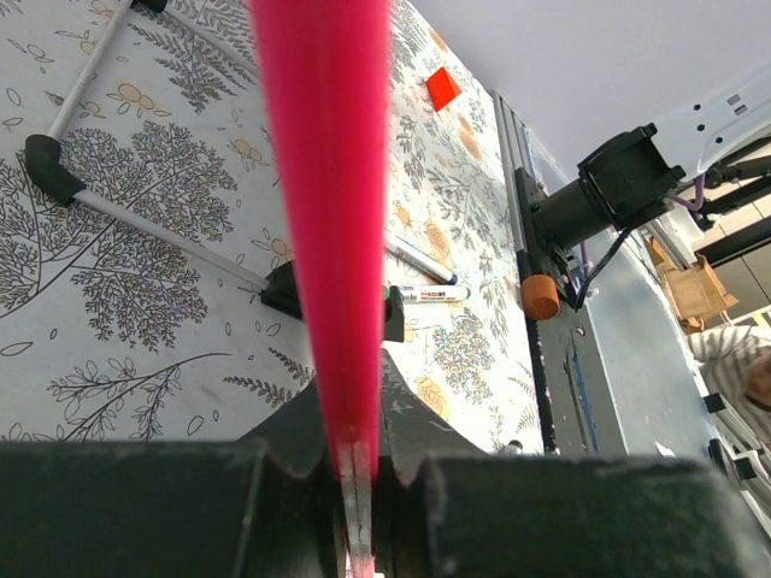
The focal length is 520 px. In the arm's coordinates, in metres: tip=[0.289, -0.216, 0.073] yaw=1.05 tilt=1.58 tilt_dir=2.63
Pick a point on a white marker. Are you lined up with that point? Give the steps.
White marker: pixel (418, 294)
Spot straight below the gripper: (234, 436)
Gap right in the image ≈ 0.106 m
Gap up in the image ≈ 0.127 m
Image right, in the arm's axes = (cos(yaw), sin(yaw)) = (cos(1.05), sin(1.05)) = (0.498, 0.867)
Image up, in the arm's axes = (-sin(yaw), cos(yaw)) = (-0.867, 0.498)
Move = gap right × image right + gap up × image up = 0.106 × (0.498, 0.867) + 0.127 × (-0.867, 0.498) = (-0.057, 0.155) m
New position = tip + move = (0.289, -0.216) + (-0.057, 0.155) = (0.232, -0.061) m
Distance to move = √((-0.057)² + 0.155²) = 0.165 m
Lined up (within 0.02 m)? 0.165 ≥ 0.02, so no
